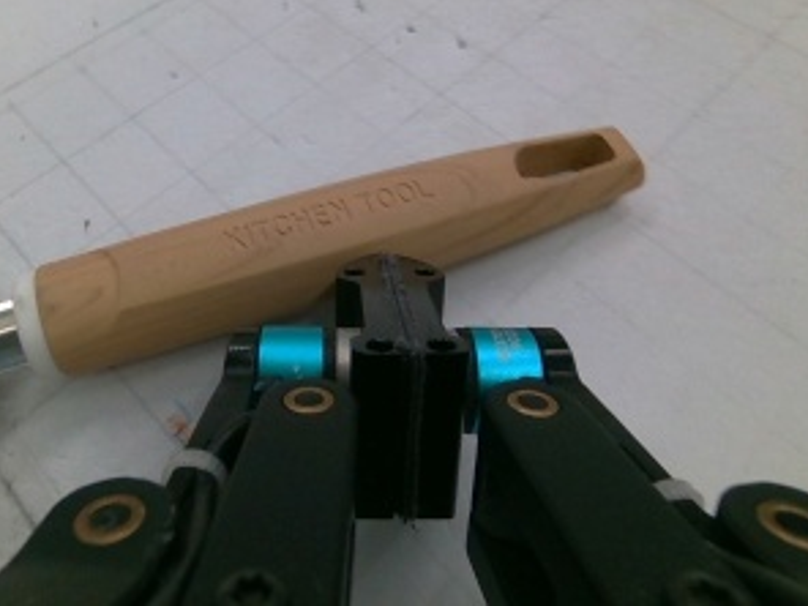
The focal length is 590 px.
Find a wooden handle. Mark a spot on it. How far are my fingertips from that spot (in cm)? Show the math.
Where the fingertips would meet: at (378, 317), depth ≈ 11.4 cm
Wooden handle: at (219, 274), depth ≈ 10.5 cm
Ahead = object depth - fingertip depth = 10.5 - 11.4 = -0.9 cm
Right of the fingertips ≈ -2.9 cm
Down from the fingertips ≈ -0.8 cm
Total distance = √(ahead² + right² + down²) = √((-0.9)² + (-2.9)² + (-0.8)²) = 3.1 cm
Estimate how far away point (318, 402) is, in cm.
7.1
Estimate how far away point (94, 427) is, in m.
0.11
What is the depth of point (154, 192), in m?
0.13
